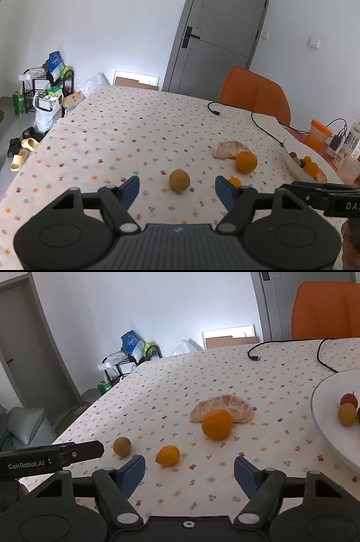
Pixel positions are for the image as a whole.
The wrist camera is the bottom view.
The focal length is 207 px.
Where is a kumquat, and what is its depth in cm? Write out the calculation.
Location: (168, 455)
Opposite edges: (160, 465), (177, 447)
Size in pixels = √((177 − 160)² + (465 − 447)²) = 25 px
Real size ≈ 2.9 cm
Depth = focal length × real size / size in pixels = 207 × 2.9 / 25 = 24.0 cm
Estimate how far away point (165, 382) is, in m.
0.45
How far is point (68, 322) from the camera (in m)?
2.08
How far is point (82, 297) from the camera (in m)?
1.83
